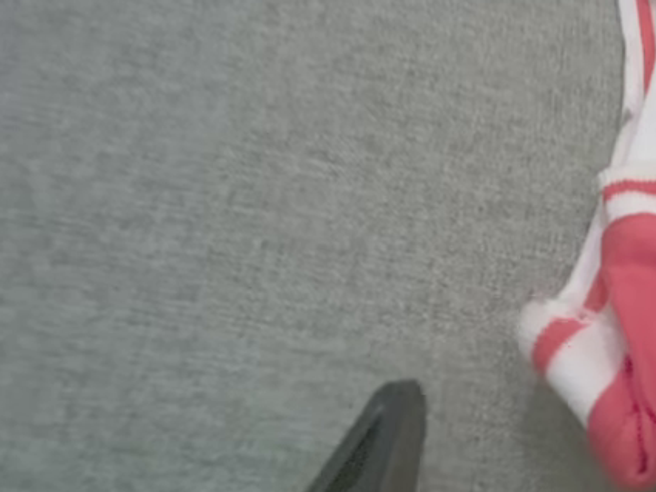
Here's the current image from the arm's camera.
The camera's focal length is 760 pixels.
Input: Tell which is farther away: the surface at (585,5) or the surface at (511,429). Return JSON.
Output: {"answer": "surface at (585,5)"}
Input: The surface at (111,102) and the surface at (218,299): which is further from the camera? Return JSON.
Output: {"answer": "surface at (111,102)"}
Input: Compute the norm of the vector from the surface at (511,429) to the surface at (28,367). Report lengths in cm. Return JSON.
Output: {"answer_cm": 6.6}
